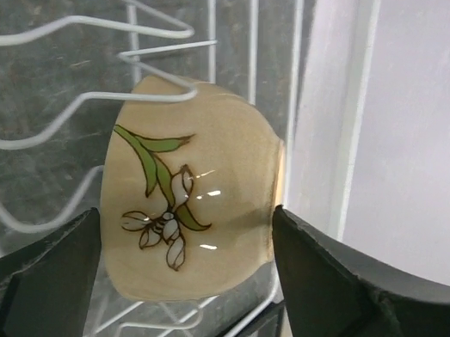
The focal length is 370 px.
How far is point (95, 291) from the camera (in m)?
0.264
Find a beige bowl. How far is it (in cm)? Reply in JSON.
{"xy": [193, 170], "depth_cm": 13.8}
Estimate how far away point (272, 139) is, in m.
0.149
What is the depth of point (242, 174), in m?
0.140
